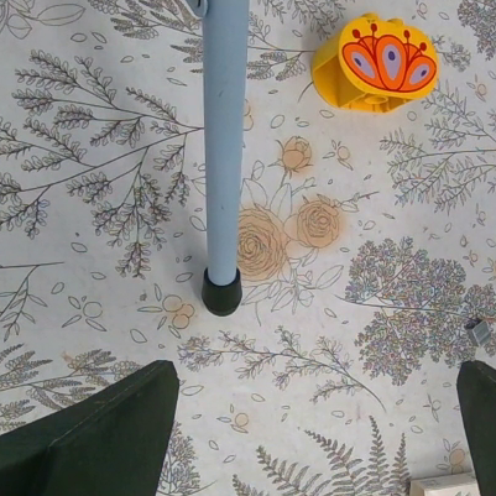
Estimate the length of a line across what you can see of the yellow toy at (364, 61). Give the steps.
Physical size ≈ 6.8 cm
Opposite edges: (314, 55), (437, 71)
Size in pixels = √((437 − 314)² + (71 − 55)²) = 124 px
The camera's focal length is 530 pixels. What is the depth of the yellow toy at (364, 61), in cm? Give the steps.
Distance from the camera = focal length × physical size / size in pixels = 530 × 6.8 / 124 = 29.1 cm
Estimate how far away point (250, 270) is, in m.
0.283
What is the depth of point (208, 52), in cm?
15.4
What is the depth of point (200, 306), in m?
0.271
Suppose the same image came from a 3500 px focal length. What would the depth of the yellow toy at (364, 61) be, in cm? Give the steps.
Distance from the camera = focal length × physical size / size in pixels = 3500 × 6.8 / 124 = 191.9 cm
